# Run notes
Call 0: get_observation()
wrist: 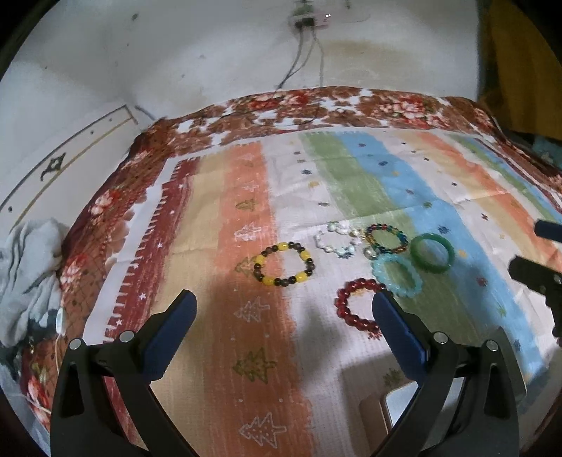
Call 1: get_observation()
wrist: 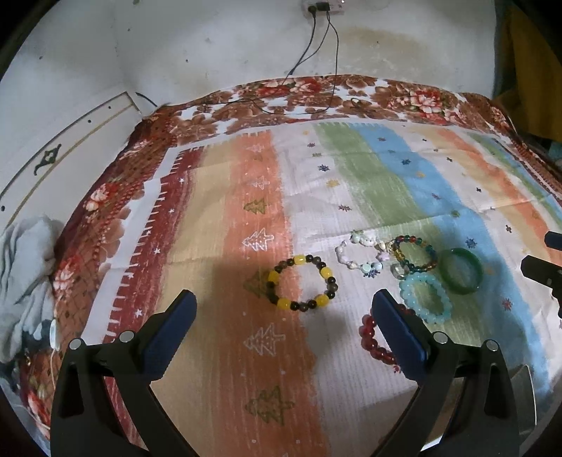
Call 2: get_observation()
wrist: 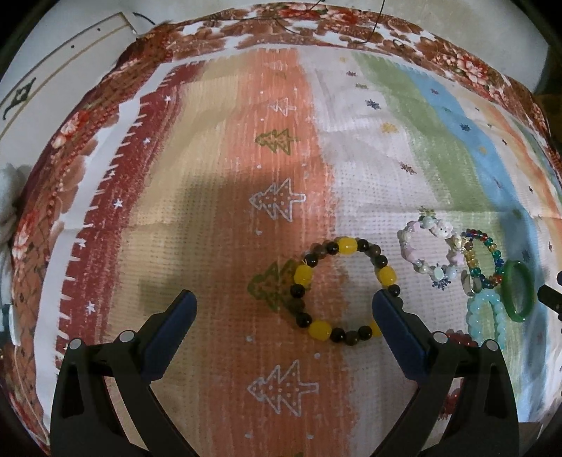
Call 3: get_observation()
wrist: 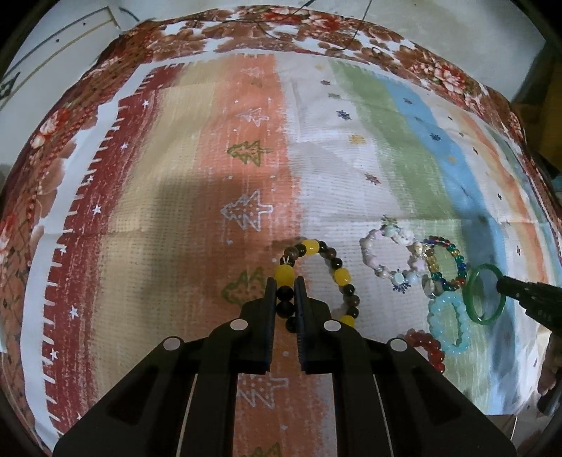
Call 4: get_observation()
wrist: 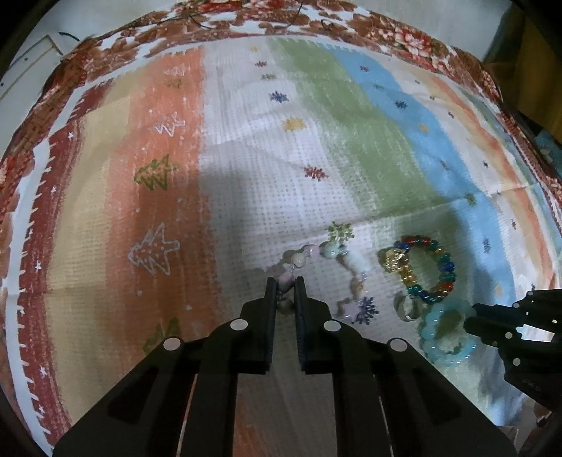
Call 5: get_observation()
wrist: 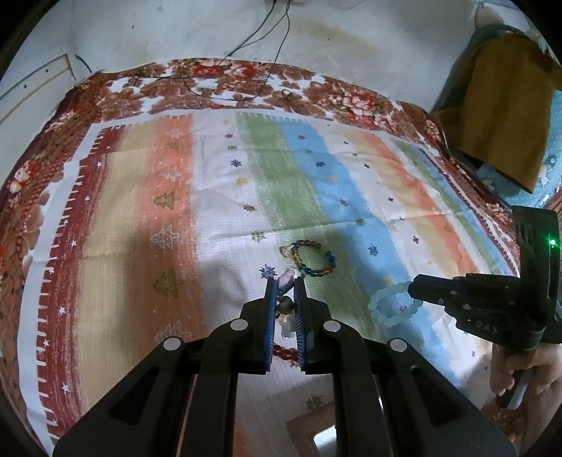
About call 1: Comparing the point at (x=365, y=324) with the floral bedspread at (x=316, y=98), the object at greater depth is the floral bedspread at (x=316, y=98).
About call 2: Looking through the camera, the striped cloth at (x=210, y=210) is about 167 mm away.
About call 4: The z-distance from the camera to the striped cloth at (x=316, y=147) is 186 mm.
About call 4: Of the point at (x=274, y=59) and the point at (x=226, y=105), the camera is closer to the point at (x=226, y=105).
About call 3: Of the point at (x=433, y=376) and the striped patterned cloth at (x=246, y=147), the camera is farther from the striped patterned cloth at (x=246, y=147).
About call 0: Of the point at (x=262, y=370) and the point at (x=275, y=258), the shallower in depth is the point at (x=262, y=370).
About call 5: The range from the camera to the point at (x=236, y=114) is 519 mm.
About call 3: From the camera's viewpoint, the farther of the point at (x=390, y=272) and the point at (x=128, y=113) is the point at (x=128, y=113).
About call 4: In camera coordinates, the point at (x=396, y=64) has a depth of 350 mm.
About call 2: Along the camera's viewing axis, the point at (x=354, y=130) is 210 mm out.
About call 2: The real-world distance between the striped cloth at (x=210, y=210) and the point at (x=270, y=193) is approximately 50 mm.
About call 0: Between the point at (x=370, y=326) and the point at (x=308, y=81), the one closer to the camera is the point at (x=370, y=326).
